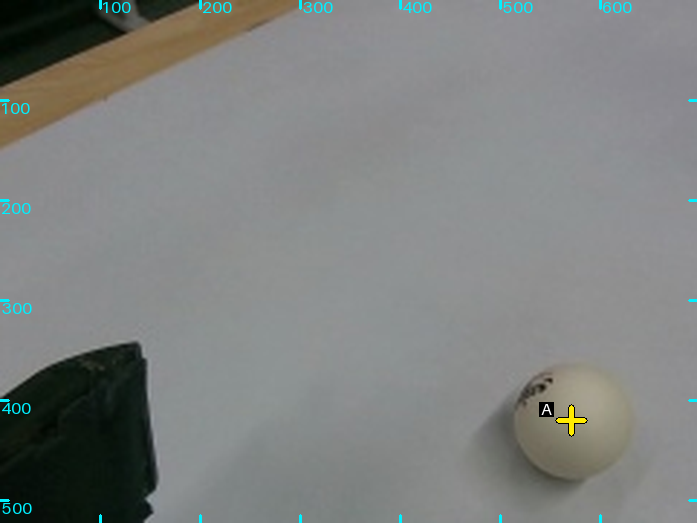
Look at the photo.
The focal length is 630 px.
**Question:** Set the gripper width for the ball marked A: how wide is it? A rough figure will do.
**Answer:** 0.04 m

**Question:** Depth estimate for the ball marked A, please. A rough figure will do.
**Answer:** 0.20 m

